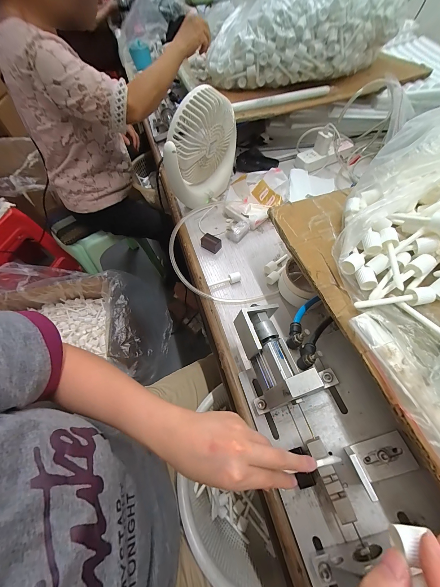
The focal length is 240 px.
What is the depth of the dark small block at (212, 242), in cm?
50.1
